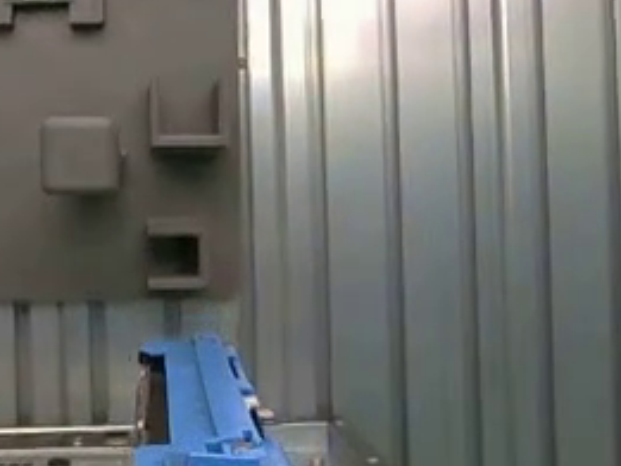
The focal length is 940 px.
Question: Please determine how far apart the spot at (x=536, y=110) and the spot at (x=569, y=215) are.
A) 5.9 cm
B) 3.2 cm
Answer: A

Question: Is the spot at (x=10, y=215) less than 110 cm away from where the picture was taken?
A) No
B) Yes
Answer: B

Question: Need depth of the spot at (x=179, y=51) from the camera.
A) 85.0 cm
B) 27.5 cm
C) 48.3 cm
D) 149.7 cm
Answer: C

